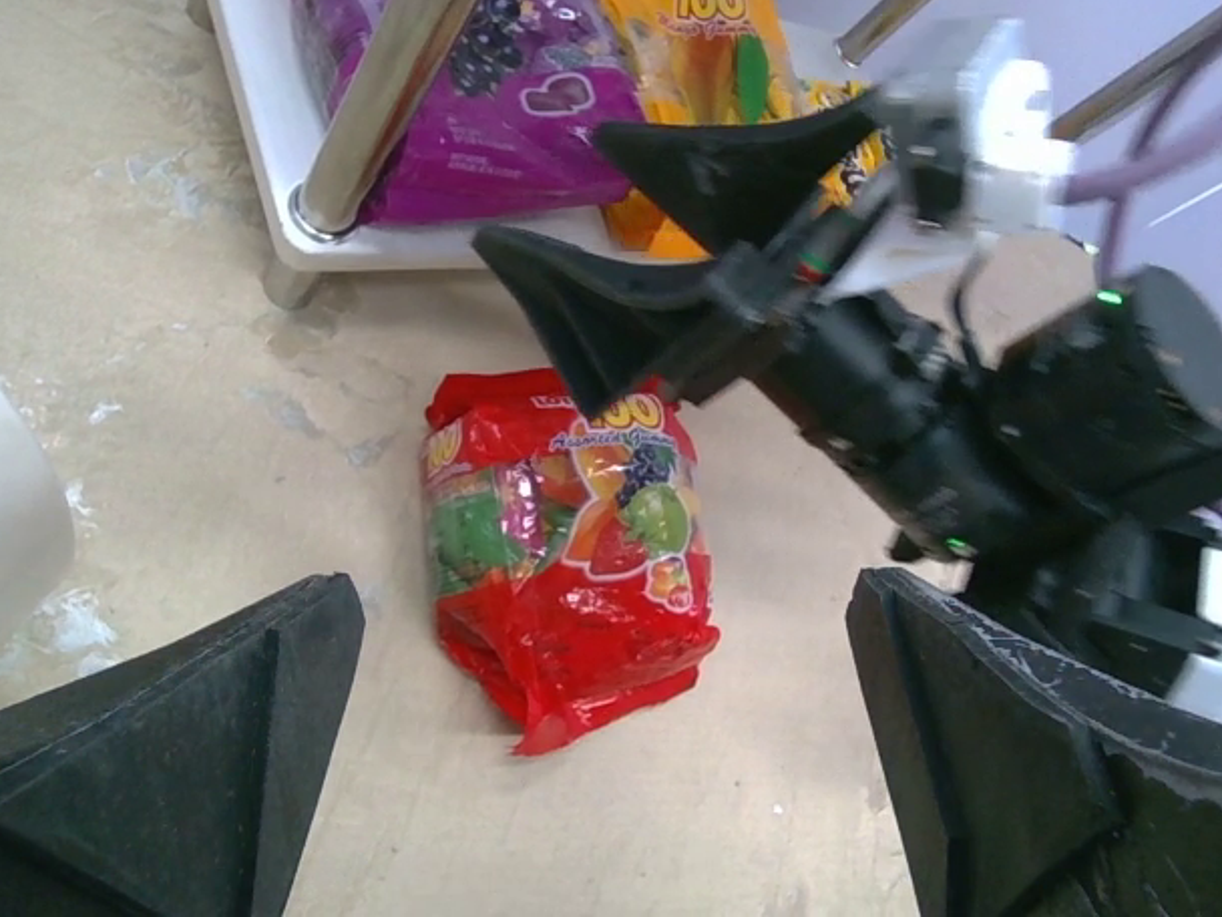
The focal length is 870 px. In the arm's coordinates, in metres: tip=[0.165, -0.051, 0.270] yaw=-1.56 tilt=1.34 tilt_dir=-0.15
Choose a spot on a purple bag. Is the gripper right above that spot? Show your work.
Purple bag: at (495, 157)
Where the gripper would land: (268, 747)
Offset right in the picture: about 0.021 m
Offset up in the picture: about 0.225 m
Picture right, in the arm's axes = (cos(yaw), sin(yaw)) = (cos(-1.56), sin(-1.56)) = (0.011, -1.000)
Picture up, in the arm's axes = (-sin(yaw), cos(yaw)) = (1.000, 0.011)
Move = offset right * picture right + offset up * picture up = 0.021 * (0.011, -1.000) + 0.225 * (1.000, 0.011) = (0.225, -0.019) m
Target = tip + move = (0.165, -0.051) + (0.225, -0.019) = (0.390, -0.070) m
Distance to move = sqrt(0.225^2 + (-0.019)^2) = 0.226 m
Lined up (within 0.02 m)? 0.226 >= 0.02, so no
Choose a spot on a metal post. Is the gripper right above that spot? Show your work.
Metal post: at (366, 141)
Where the gripper would land: (268, 747)
Offset right in the picture: about -0.031 m, ignoring height (the point only appears right of the landing spot because of the viewpoint)
Offset up in the picture: about 0.198 m
Picture right, in the arm's axes = (cos(yaw), sin(yaw)) = (cos(-1.56), sin(-1.56)) = (0.011, -1.000)
Picture up, in the arm's axes = (-sin(yaw), cos(yaw)) = (1.000, 0.011)
Move = offset right * picture right + offset up * picture up = -0.031 * (0.011, -1.000) + 0.198 * (1.000, 0.011) = (0.198, 0.033) m
Target = tip + move = (0.165, -0.051) + (0.198, 0.033) = (0.363, -0.018) m
Distance to move = sqrt(0.198^2 + 0.033^2) = 0.201 m
Lined up (within 0.02 m)? 0.201 >= 0.02, so no
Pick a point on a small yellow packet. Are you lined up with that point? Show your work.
Small yellow packet: at (696, 23)
Where the gripper would land: (268, 747)
Offset right in the picture: about 0.125 m
Offset up in the picture: about 0.377 m
Picture right, in the arm's axes = (cos(yaw), sin(yaw)) = (cos(-1.56), sin(-1.56)) = (0.011, -1.000)
Picture up, in the arm's axes = (-sin(yaw), cos(yaw)) = (1.000, 0.011)
Move = offset right * picture right + offset up * picture up = 0.125 * (0.011, -1.000) + 0.377 * (1.000, 0.011) = (0.378, -0.121) m
Target = tip + move = (0.165, -0.051) + (0.378, -0.121) = (0.543, -0.172) m
Distance to move = sqrt(0.378^2 + (-0.121)^2) = 0.397 m
Lined up (within 0.02 m)? 0.397 >= 0.02, so no
